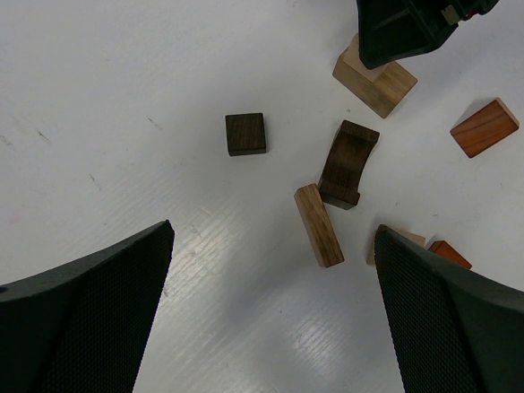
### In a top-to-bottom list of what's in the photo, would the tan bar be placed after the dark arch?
Yes.

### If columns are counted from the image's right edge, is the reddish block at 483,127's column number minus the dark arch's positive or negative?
Negative.

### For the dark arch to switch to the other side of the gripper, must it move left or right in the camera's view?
Left.

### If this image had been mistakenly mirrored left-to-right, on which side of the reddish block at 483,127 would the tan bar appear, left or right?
Right.

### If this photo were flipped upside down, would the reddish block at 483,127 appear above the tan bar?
No.

